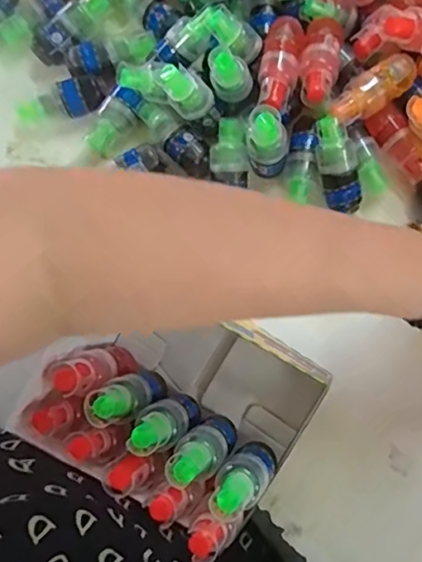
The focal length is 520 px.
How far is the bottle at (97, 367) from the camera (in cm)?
36.3
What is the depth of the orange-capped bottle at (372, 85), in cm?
41.9
